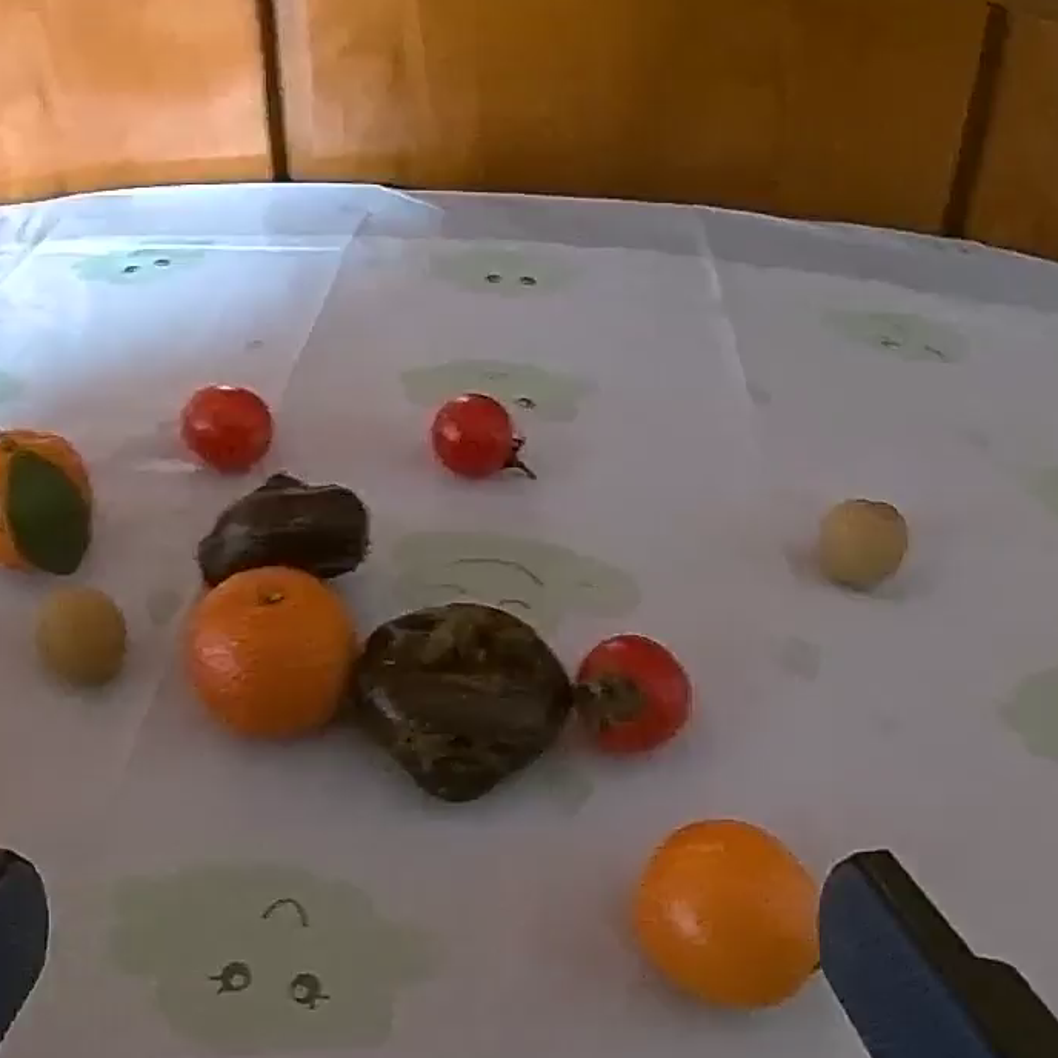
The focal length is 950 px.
**Question:** Would a leftward swipe starting at the orange at (728, 900), as seen by the camera, head toward the small tan fruit at (79, 622)?
**Answer:** yes

**Question:** If this photo were rotated 180 degrees, would the orange at (728, 900) end up to the right or left of the small tan fruit at (79, 622)?
**Answer:** left

**Question:** If rows were numbered upward starting from the bottom edge, which of the orange at (728, 900) or the red tomato at (634, 692) would be in a lower-numbered row?
**Answer:** the orange

